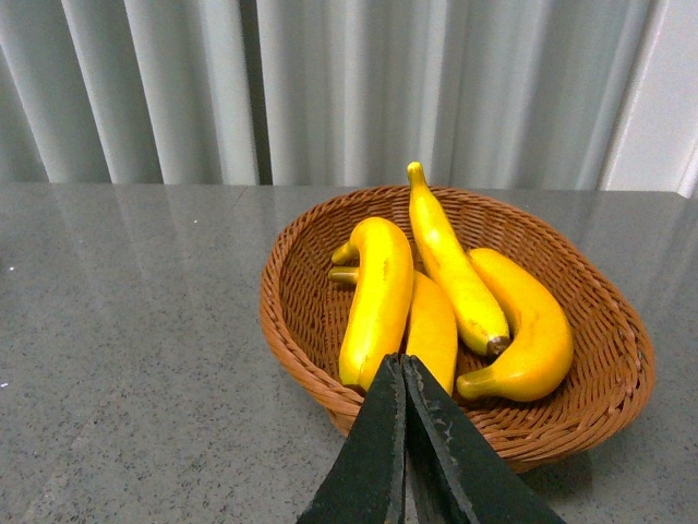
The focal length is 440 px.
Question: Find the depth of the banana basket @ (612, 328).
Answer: about 28.6 cm

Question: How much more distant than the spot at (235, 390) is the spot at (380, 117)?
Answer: about 32.9 cm

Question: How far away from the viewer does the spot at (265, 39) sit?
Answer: about 57.7 cm

